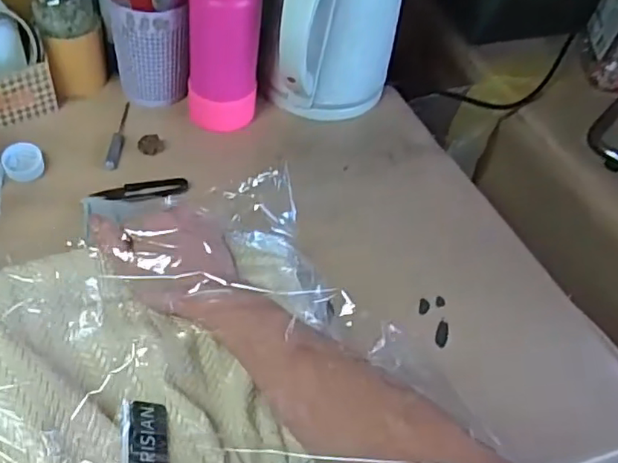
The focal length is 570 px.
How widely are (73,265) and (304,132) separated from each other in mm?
359

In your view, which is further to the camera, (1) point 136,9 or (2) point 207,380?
(1) point 136,9

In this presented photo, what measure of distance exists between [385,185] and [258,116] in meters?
0.173

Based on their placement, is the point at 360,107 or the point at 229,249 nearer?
the point at 229,249

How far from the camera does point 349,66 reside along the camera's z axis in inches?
27.09

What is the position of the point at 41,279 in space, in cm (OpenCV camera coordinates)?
(-19.6, 3.5, 39.2)

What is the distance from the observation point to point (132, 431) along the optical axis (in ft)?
1.194

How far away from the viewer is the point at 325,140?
0.697m

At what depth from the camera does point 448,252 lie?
23.95 inches

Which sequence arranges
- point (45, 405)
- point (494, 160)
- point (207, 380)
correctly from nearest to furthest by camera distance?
1. point (45, 405)
2. point (207, 380)
3. point (494, 160)

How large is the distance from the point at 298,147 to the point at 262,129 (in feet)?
0.161

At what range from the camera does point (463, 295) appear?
56.3 cm

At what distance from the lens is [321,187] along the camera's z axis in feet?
2.103

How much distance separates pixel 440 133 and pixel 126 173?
1.672 feet

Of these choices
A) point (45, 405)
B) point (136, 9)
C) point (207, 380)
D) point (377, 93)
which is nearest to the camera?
point (45, 405)

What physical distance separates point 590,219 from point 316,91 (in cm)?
35.1

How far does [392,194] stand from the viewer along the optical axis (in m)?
0.656

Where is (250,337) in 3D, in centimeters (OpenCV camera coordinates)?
(-4.2, 7.4, 39.0)

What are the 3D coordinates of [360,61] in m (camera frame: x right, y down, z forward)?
(0.050, -0.186, 0.691)

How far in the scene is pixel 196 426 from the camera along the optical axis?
0.387m

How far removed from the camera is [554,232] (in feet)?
2.530

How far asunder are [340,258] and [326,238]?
0.027 meters
